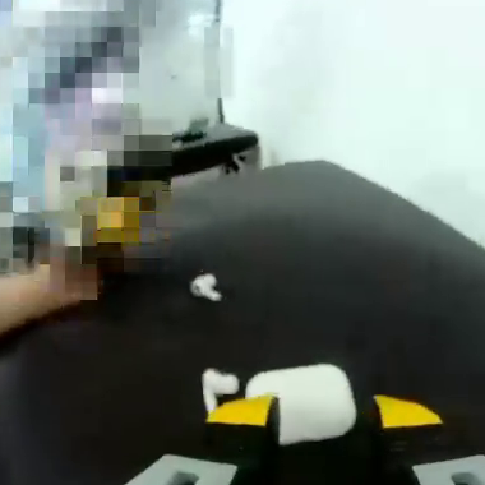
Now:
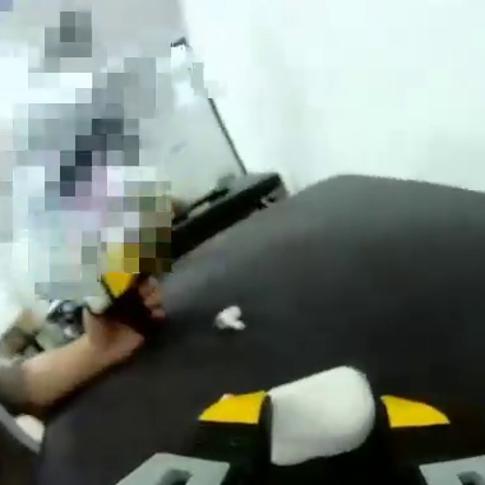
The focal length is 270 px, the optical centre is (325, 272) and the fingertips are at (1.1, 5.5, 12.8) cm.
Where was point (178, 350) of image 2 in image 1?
[141, 308]
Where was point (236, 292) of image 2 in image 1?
[213, 260]
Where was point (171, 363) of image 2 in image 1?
[135, 320]
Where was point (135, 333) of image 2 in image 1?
[98, 276]
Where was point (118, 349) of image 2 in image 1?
[78, 291]
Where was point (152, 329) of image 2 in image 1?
[117, 277]
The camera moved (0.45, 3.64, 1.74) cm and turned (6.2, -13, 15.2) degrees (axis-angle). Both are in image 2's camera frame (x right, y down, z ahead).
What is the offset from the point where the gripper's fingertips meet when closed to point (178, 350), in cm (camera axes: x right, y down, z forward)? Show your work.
In image 1: (141, 308)
Lens distortion: too large to triangulate
Depth ≈ 22.2 cm
Right of the camera ≈ -14.1 cm
Down from the camera ≈ 7.4 cm
From the fingertips = (right, down, depth) − fingertips = (-14.1, 7.4, 22.2) − (1.1, 5.5, 12.8) = (-15.2, 1.9, 9.4) cm
Is that point where the fingertips would close? no
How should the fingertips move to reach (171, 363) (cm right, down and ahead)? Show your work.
In image 1: (135, 320)
Lens distortion: too large to triangulate
Depth ≈ 20.9 cm
Right of the camera ≈ -14.2 cm
Down from the camera ≈ 8.3 cm
From the fingertips = (right, down, depth) − fingertips = (-14.2, 8.3, 20.9) − (1.1, 5.5, 12.8) = (-15.3, 2.8, 8.1) cm
Is that point where the fingertips would close? no
